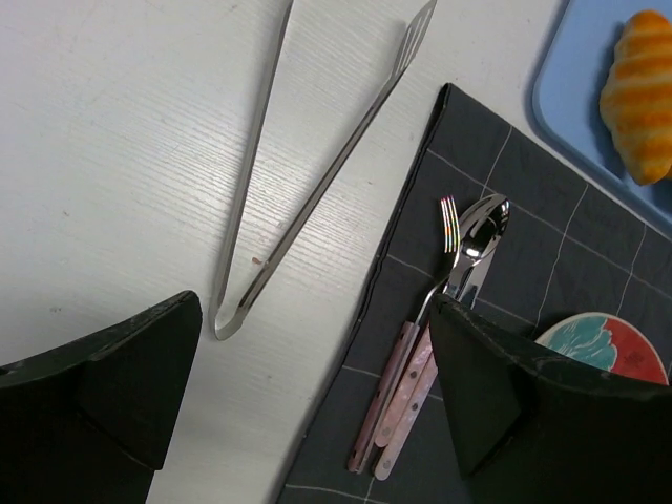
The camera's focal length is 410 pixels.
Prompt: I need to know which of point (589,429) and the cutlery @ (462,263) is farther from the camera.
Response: I think the cutlery @ (462,263).

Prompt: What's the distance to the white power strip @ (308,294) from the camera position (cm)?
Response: I can't find the white power strip in this picture.

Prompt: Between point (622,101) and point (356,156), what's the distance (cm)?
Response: ~25.2 cm

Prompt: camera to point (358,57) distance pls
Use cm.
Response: It's 29.9 cm away.

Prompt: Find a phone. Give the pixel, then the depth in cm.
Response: I can't tell, because I don't see any phone.

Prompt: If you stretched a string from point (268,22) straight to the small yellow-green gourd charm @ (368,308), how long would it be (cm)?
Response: This photo doesn't show any small yellow-green gourd charm.

